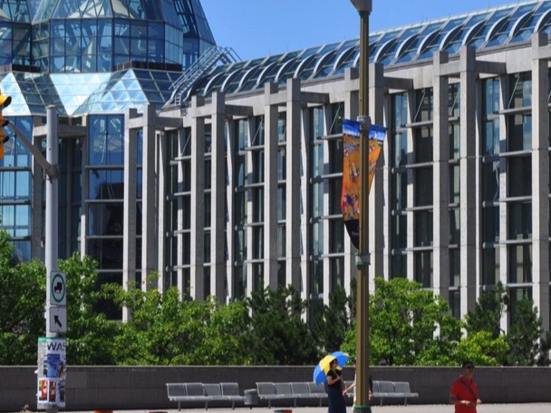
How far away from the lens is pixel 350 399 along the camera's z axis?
47.8 meters

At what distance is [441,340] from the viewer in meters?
68.2

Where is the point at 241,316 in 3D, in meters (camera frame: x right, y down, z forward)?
(-1.45, 4.74, 73.95)

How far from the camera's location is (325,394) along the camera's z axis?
52155mm

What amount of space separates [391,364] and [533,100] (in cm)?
1625

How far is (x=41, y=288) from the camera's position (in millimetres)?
72645

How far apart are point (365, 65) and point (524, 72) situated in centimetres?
5267

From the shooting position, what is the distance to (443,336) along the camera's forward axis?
227 feet

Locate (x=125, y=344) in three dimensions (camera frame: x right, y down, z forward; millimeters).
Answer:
(-6699, 6193, 77439)

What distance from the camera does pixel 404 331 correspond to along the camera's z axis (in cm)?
6683

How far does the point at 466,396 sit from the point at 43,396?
660 cm

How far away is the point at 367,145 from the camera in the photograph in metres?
26.7

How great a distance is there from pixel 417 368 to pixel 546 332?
832 inches

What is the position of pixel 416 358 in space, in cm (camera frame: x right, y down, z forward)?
(556, 600, 6732)

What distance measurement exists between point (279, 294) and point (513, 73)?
15356 millimetres

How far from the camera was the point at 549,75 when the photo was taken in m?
76.4

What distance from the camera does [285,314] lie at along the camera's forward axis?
225 ft

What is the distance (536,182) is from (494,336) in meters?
10.6
